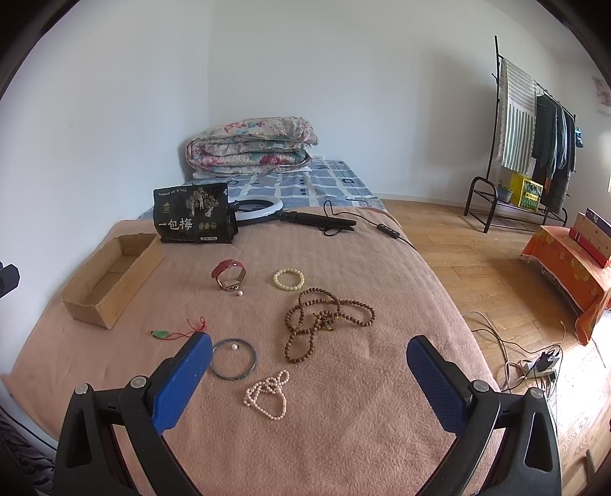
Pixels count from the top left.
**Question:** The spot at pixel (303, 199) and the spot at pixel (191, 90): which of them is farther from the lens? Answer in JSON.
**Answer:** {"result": "spot at pixel (191, 90)"}

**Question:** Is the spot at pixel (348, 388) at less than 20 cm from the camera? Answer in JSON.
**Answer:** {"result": false}

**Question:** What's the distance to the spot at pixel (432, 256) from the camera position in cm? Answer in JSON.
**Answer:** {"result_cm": 115.0}

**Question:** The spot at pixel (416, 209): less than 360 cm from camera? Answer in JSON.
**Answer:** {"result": true}

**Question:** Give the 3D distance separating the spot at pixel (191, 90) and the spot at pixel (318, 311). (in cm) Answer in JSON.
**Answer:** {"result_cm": 157.0}

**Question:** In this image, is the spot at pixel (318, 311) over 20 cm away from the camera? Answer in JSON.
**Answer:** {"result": true}

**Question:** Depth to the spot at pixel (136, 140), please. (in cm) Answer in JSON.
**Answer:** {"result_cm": 70.0}

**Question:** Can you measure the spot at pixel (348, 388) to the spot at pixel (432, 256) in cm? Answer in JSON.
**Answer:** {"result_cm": 110.1}

